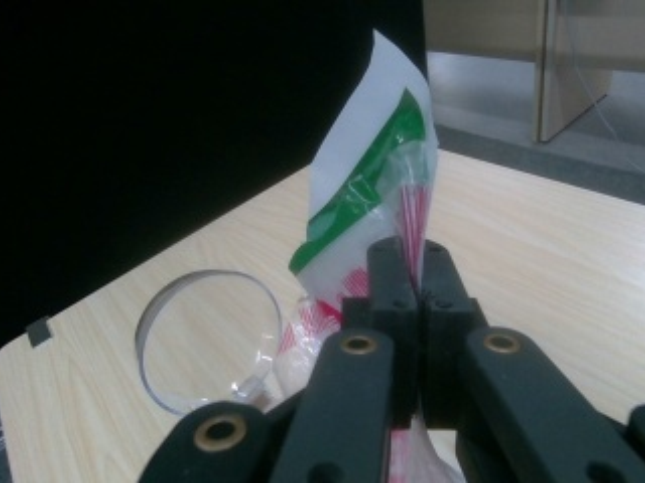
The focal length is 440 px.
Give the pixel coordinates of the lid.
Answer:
[208, 337]

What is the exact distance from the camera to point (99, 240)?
1.00 m

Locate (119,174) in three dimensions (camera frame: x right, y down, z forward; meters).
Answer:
(-0.423, -0.142, 0.961)

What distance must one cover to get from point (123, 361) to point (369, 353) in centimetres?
45.1

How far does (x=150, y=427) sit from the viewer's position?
0.39 metres

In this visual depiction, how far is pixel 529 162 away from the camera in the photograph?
63.02 inches

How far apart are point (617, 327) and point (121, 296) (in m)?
0.52

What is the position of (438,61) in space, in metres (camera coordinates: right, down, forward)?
(0.696, -1.082, 2.569)

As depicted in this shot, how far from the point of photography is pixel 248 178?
3.683 ft

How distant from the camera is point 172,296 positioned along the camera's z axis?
222 millimetres

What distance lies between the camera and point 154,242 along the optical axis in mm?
1058

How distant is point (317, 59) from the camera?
3.620 feet

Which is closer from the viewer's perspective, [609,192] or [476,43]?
[609,192]

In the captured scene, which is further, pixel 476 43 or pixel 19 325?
pixel 476 43

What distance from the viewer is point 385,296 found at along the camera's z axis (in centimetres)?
8.2

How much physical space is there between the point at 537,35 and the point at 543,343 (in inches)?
60.03

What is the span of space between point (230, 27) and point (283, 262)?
68.4 centimetres

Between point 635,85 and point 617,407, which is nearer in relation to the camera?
point 617,407
